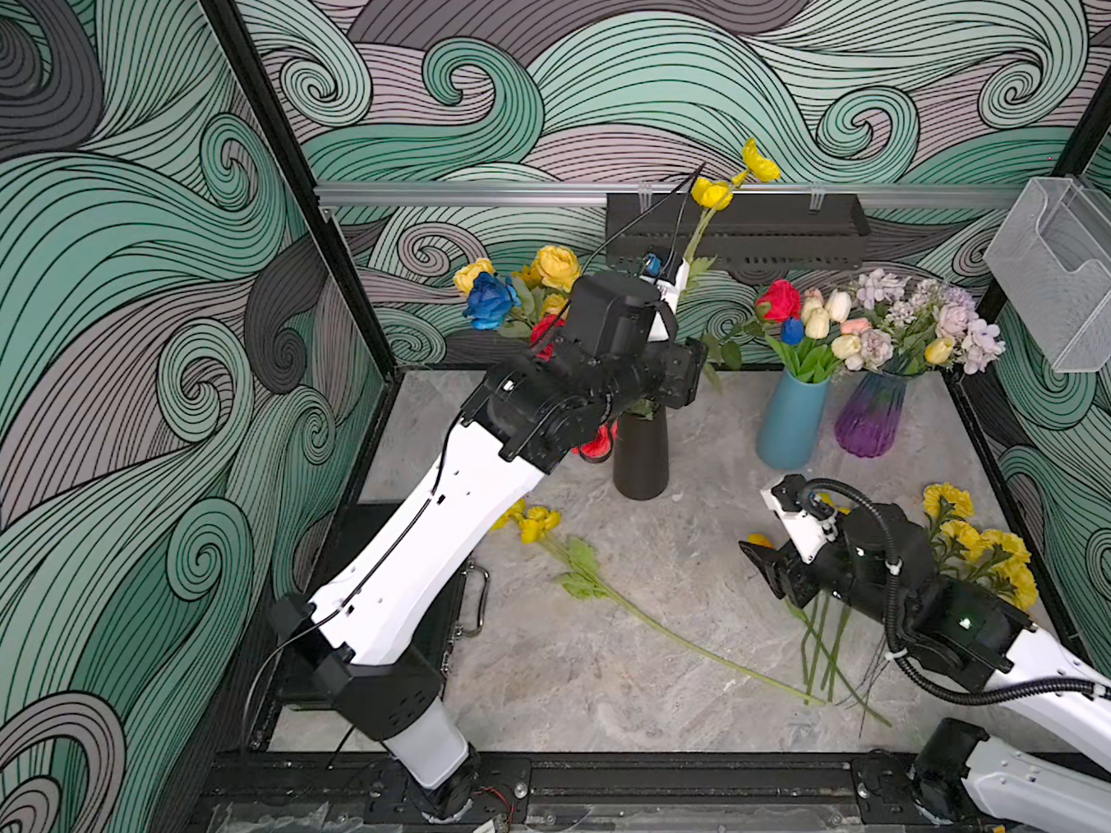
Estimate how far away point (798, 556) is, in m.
0.634
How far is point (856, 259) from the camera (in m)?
0.933
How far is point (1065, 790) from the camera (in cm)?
55.5
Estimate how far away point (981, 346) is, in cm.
87.0
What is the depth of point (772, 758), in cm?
78.5
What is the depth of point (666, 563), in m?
0.959
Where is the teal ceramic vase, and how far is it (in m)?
(792, 415), 0.966 m
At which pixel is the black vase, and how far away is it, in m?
(640, 462), 1.012 m
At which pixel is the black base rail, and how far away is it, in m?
(898, 783), 0.750 m
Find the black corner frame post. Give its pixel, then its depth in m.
(979, 323), 0.880 m
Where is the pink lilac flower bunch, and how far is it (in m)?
(915, 322), 0.906 m
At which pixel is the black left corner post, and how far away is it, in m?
(348, 283), 1.087 m
